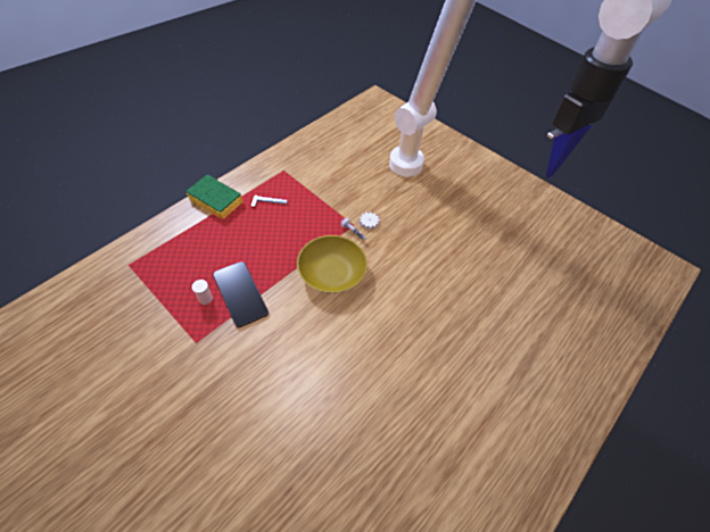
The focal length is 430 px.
[request] how far away is the phone located at (240, 294) from the camera in this shot
In m, please.
[reply] 0.854m
[request] Give the depth of the bowl located at (331, 264) relative to the camera. In m, please.
[reply] 0.914m
[request] What is the distance between the camera and the spot at (704, 366) (m)?
[reply] 1.732m
[request] The spot at (285, 99) and the spot at (197, 258): which one is nearer to the camera?
[reply] the spot at (197, 258)
[request] Tell me the depth offset from the spot at (674, 459) to the spot at (22, 237). In m, please.
[reply] 0.415m
[request] Tell me the distance from the camera to the sponge located at (214, 197). In m, please.
[reply] 0.974m
[request] Report the depth value at the spot at (277, 405). In m, please.
[reply] 0.742m
